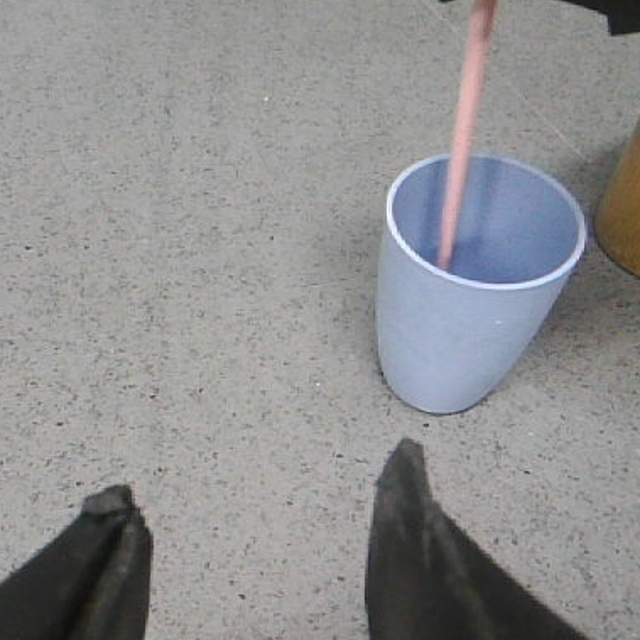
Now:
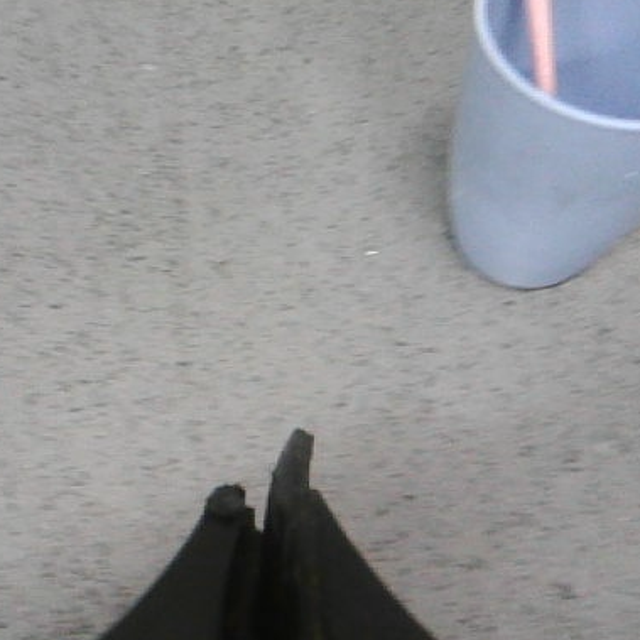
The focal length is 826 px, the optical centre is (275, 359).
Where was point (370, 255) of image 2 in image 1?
[316, 386]
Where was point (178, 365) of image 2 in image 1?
[157, 471]
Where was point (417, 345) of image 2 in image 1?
[352, 457]
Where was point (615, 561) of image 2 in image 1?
hidden
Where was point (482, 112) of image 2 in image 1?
[388, 276]
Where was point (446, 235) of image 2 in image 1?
[377, 372]
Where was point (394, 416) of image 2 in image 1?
[332, 513]
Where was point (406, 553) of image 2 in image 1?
[339, 623]
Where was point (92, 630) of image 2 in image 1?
out of view
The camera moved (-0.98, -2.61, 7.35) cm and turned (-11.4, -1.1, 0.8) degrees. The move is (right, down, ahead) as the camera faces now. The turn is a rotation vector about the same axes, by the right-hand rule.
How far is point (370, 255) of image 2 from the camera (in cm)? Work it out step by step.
Same point in image 1: (316, 386)
Lens distortion: small
Corrected for the turn = (316, 386) rotated by (11.4, 1.1, -0.8) degrees = (332, 220)
Disparity in x = 332 - 370 = -38 px
Pixels from centre = 332 - 275 = 57 px
Depth = (focal length * move right - pixels from centre * move ahead) / disparity = (826 * (-0.98) - 57 * 7.35) / (-38) = (-809.48 - 418.95) / (-38) = -1228.43 / (-38) = 32.3 cm
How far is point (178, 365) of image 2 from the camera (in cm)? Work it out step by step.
Same point in image 1: (157, 471)
Lens distortion: small
Corrected for the turn = (157, 471) rotated by (11.4, 1.1, -0.8) degrees = (174, 307)
Disparity in y = 307 - 365 = -58 px
Pixels from centre = 307 - 359 = -52 px
Depth = (focal length * move down - pixels from centre * move ahead) / disparity = (826 * (-2.61) - (-52) * 7.35) / (-58) = (-2155.86 - (-382.2)) / (-58) = -1773.66 / (-58) = 30.6 cm
